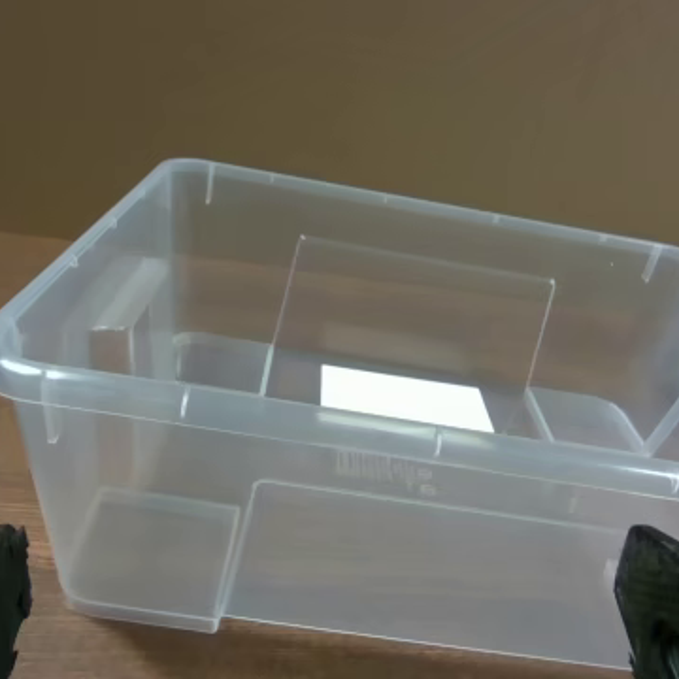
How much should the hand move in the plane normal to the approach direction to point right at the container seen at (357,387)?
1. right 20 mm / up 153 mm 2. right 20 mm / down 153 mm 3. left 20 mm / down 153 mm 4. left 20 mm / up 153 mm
2.

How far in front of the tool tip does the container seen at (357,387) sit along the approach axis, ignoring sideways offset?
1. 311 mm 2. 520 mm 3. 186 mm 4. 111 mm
1.

